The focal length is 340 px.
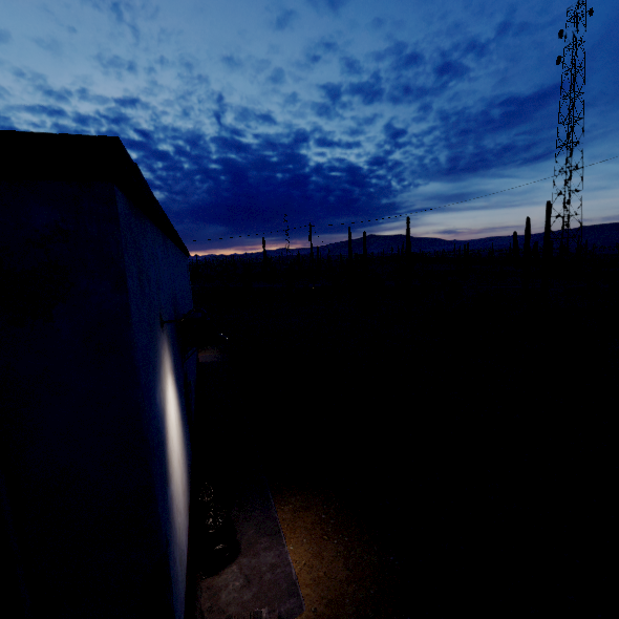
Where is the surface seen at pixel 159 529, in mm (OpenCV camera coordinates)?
(-1175, 1730, 2636)

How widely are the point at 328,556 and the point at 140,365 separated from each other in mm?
4204

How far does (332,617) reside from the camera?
13.0 feet

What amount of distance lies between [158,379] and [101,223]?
5.41 feet

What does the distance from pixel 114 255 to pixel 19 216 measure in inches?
22.3

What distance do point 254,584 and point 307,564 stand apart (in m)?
0.76

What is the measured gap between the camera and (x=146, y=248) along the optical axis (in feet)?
11.3

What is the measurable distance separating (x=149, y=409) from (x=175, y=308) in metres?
3.68

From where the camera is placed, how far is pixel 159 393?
3.32 metres

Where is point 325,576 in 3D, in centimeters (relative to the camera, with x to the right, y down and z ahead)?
(22, 362, 449)

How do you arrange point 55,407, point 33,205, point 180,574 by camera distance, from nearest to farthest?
point 33,205 → point 55,407 → point 180,574

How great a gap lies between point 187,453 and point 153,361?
9.63 ft

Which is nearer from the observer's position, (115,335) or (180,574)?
(115,335)

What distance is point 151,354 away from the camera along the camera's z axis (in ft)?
10.1

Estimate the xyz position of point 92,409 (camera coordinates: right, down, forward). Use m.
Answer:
(-1.54, 0.71, 2.41)

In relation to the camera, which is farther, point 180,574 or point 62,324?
point 180,574

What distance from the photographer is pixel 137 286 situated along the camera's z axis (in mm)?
2787

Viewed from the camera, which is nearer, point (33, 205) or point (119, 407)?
point (33, 205)

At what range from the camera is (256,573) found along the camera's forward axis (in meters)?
4.60

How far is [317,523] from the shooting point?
5474mm

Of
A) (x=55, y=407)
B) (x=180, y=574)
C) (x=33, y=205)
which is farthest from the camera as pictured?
(x=180, y=574)

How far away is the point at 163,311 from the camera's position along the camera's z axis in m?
4.27

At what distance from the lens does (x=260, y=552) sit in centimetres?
495
